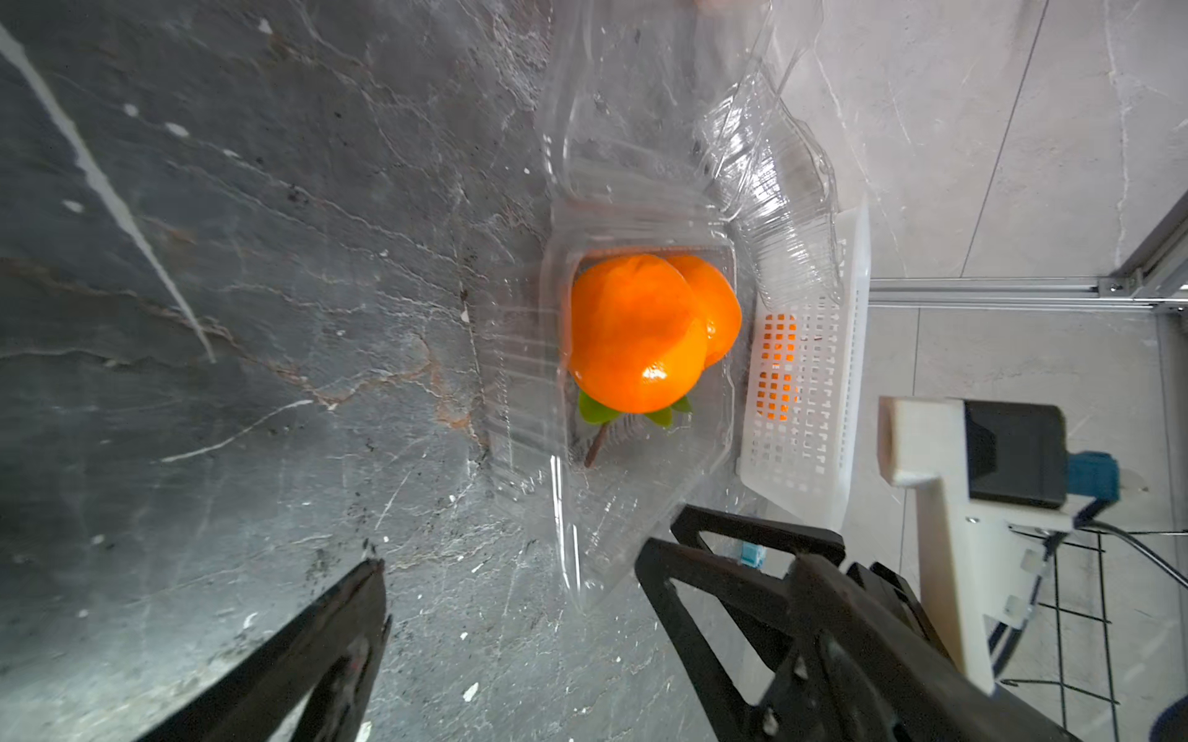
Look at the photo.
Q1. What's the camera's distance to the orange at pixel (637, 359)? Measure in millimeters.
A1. around 163 millimeters

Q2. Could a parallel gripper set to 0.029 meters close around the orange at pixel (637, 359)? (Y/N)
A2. N

